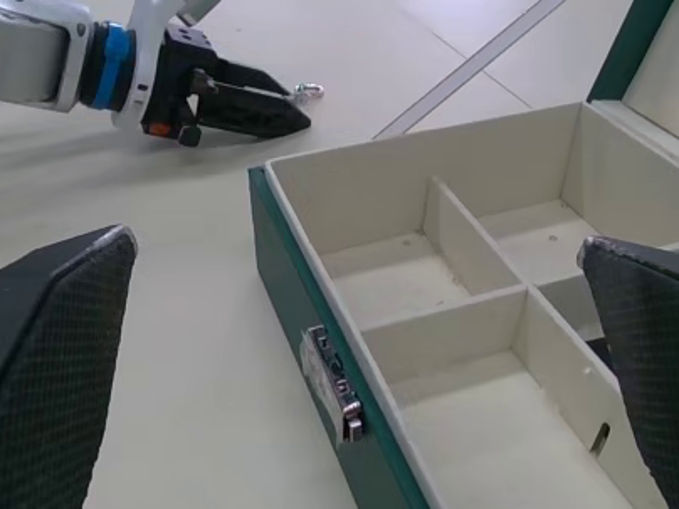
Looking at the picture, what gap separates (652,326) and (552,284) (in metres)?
0.169

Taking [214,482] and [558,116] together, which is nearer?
[214,482]

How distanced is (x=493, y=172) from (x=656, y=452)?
0.793ft

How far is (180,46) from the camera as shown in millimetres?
350

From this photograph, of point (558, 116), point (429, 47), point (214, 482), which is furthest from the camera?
point (429, 47)

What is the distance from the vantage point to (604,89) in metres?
0.319

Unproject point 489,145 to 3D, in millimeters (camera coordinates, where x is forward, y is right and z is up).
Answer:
(310, 70, 51)

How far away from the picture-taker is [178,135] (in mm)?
378

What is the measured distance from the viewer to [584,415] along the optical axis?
0.228 metres

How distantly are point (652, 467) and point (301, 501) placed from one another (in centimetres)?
15.5

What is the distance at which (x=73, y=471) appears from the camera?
2.99 inches

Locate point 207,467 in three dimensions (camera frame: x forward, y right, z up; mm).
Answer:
(231, -46, -74)

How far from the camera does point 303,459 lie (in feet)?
0.771

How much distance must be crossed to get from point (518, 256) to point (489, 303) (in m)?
0.072

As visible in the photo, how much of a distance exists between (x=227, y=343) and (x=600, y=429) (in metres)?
0.143

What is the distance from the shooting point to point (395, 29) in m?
0.548

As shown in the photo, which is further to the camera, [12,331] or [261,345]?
[261,345]

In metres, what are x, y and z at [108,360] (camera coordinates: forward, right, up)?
(0.088, -0.031, -0.014)

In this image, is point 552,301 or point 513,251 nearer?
point 552,301

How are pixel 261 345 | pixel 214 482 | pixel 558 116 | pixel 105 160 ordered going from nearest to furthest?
pixel 214 482 < pixel 261 345 < pixel 558 116 < pixel 105 160

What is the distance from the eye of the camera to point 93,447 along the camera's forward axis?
0.082 metres

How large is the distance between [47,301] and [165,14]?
314mm

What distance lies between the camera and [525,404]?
0.244 meters
